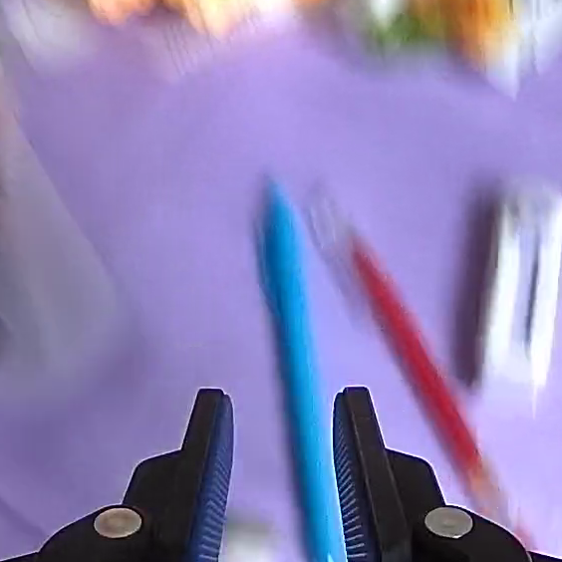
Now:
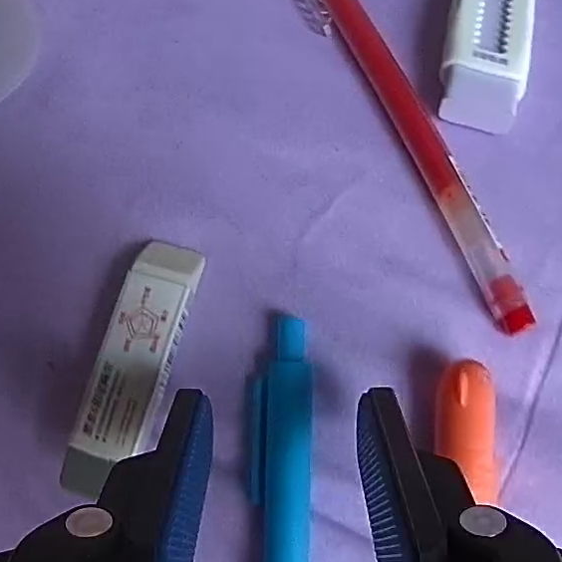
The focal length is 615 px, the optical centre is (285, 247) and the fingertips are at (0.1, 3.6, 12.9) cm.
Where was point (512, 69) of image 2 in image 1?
[535, 360]
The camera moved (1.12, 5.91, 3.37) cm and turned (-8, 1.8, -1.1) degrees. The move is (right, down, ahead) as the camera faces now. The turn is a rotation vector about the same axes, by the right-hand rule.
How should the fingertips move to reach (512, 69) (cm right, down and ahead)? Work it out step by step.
Same point in image 1: (535, 360)
Lens distortion: too large to triangulate
Depth by eye ~ 15.3 cm
Right of the camera ~ 6.1 cm
Down from the camera ~ -4.8 cm
Offset = (right, down, depth) - fingertips = (6.1, -4.8, 15.3) - (0.1, 3.6, 12.9) = (6.0, -8.4, 2.4) cm
Would the fingertips close on that exact spot? no
